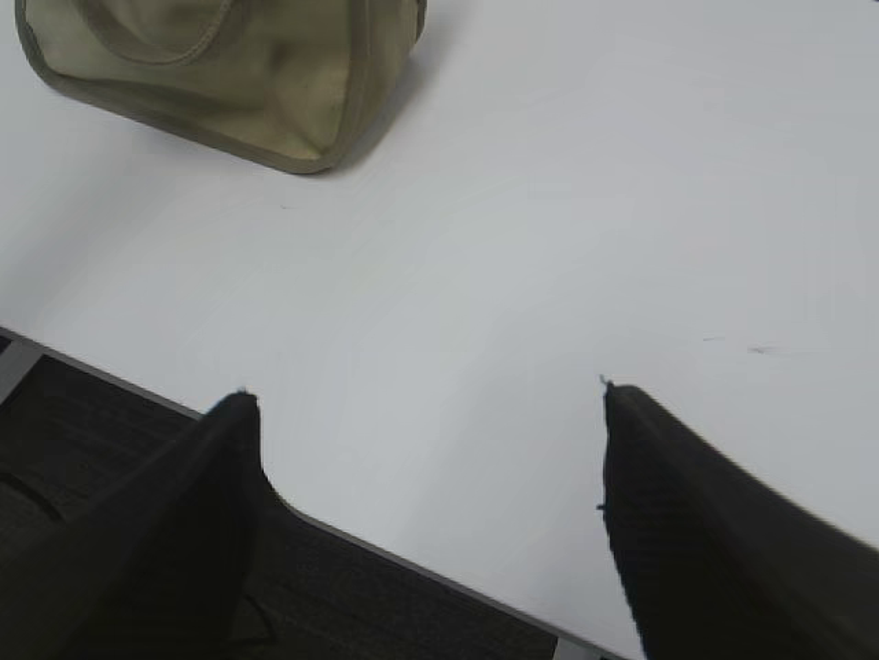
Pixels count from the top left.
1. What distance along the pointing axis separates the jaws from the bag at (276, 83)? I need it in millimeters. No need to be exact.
347 mm.
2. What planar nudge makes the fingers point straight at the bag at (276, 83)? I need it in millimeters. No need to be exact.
Left: 93 mm, up: 24 mm.
